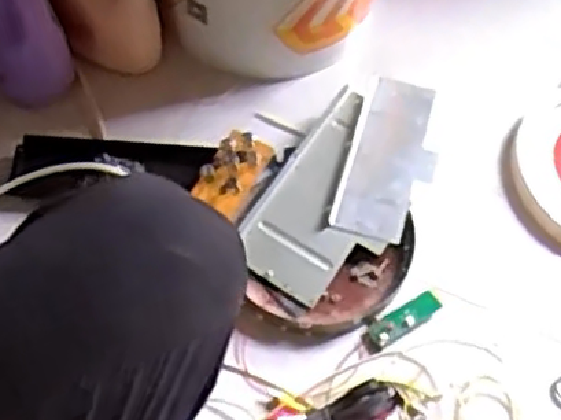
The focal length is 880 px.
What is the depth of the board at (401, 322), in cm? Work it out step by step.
Edge pixels: (364, 345), (438, 298)
Real size ~ 8.6 cm
Size in pixels = sqrt((438 - 364)**2 + (345 - 298)**2) = 88 px
Distance = focal length * real size / size in pixels = 880 * 8.6 / 88 = 86.0 cm
